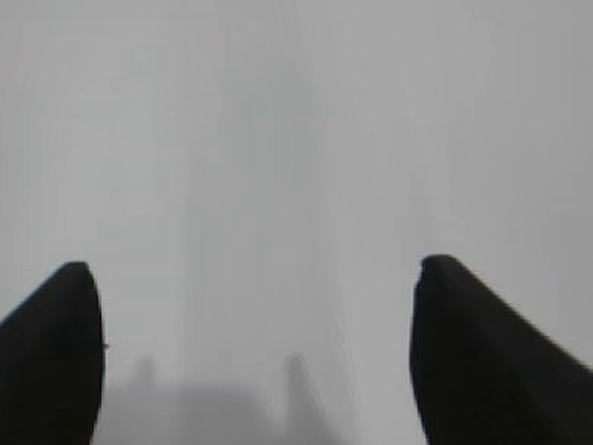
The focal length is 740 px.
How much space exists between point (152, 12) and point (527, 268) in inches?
8.82

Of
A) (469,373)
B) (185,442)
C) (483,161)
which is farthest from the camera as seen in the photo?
(483,161)

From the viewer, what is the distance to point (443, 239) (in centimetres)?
31.7

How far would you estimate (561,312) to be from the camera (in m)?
0.302

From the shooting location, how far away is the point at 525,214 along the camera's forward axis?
327mm

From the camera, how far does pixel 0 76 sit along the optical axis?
0.350m

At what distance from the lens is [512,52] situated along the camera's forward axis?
1.250ft

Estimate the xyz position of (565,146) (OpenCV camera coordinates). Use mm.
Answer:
(124, -36, 349)

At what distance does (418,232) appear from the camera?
318mm

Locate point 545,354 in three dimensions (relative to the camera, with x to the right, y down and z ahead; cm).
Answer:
(2.9, 1.5, 9.0)

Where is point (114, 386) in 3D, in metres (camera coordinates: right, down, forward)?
(-0.066, 0.059, 0.274)

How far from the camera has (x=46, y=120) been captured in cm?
33.7

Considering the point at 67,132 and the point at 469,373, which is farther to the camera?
the point at 67,132

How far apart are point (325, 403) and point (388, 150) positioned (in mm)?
122

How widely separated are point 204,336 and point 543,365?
0.210 meters

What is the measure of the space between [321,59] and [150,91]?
0.286ft

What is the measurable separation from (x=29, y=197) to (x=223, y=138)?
0.290ft

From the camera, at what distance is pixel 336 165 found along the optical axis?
13.16 inches

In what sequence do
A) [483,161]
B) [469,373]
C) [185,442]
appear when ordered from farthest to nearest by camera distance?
[483,161], [185,442], [469,373]

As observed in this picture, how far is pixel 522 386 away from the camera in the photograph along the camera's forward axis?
0.274 feet

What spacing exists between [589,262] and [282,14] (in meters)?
0.193

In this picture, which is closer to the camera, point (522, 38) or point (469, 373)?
point (469, 373)

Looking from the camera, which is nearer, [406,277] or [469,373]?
[469,373]
